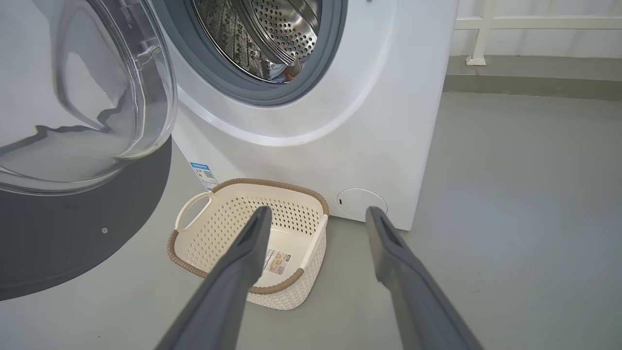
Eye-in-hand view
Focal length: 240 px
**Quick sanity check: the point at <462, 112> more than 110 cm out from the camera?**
No.

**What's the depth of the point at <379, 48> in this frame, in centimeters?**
Approx. 29.5 cm.

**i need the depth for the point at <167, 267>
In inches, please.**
Approx. 21.3 in.

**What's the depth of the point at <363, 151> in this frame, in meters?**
Approx. 0.394 m.

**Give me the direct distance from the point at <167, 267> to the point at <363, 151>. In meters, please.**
Approx. 0.511 m.

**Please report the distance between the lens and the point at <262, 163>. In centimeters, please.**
Approx. 51.0 cm.

